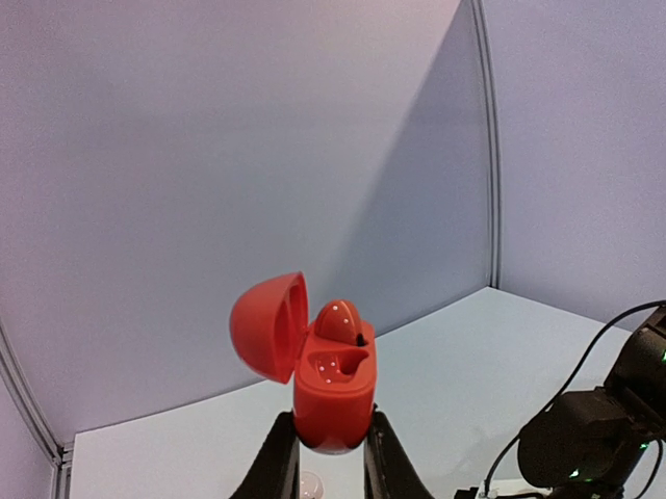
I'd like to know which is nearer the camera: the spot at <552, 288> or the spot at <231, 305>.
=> The spot at <231, 305> is nearer the lens.
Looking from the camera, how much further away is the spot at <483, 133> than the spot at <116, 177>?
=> Roughly 41.8 centimetres farther from the camera.
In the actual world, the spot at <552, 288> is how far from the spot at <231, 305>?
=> About 82.0 centimetres, straight-line.
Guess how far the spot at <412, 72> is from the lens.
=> It's about 73.0 centimetres away.
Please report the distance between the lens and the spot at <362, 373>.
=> Close to 8.4 centimetres.
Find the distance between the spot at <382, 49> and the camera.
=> Somewhere near 67.8 centimetres.
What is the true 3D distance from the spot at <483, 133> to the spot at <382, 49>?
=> It's about 39.7 centimetres.
